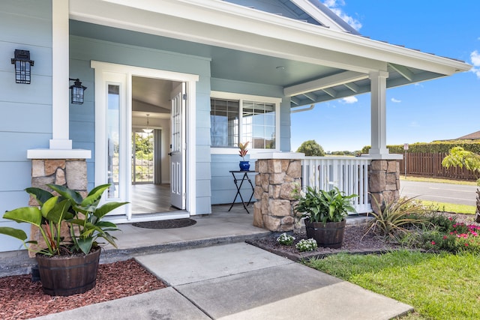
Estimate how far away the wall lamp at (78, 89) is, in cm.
414.5
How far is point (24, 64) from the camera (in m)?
2.854
